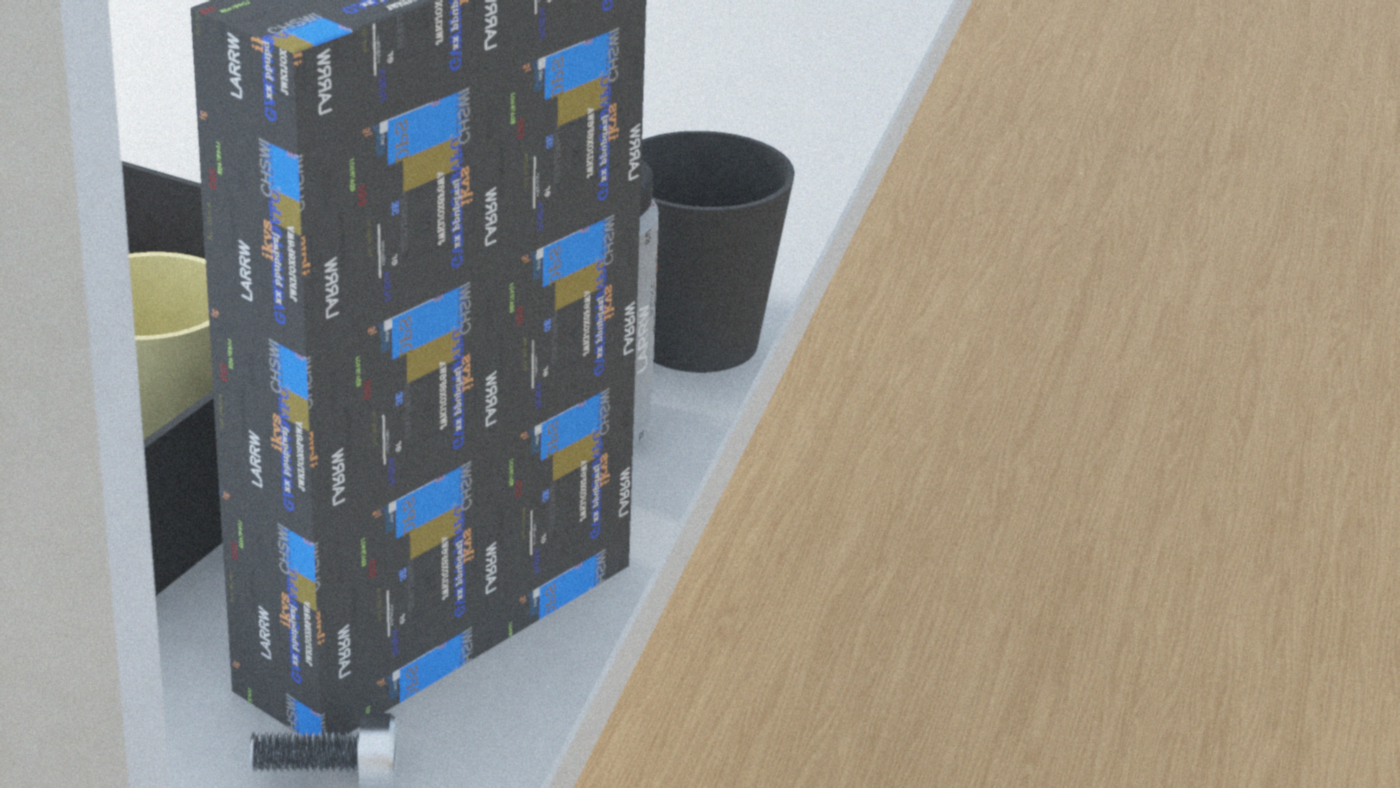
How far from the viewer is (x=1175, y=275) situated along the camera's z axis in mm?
2746

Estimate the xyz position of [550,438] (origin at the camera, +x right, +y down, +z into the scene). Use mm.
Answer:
(-62, 18, 1114)

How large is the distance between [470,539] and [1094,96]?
213.4 centimetres

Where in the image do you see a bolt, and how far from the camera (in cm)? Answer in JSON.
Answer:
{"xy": [334, 751], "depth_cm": 104.5}

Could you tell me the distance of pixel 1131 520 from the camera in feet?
7.708

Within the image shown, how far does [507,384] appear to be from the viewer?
3.538 ft

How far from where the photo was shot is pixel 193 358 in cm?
120.0

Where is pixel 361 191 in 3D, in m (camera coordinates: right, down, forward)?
(-0.122, -0.073, 0.972)

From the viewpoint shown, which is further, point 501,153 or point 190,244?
point 190,244

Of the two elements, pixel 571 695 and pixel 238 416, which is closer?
pixel 238 416

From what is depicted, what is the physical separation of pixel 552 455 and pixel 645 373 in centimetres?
14.8

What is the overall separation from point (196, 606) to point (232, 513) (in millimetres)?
115

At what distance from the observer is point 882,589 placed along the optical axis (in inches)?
88.35

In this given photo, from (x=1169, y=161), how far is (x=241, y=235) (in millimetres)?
2120

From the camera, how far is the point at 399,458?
41.10 inches

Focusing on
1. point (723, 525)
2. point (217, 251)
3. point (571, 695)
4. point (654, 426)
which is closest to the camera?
point (217, 251)

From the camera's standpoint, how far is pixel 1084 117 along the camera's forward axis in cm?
306.9

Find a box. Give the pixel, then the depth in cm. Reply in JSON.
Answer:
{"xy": [415, 329], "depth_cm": 102.3}

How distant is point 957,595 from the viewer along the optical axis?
2241 mm
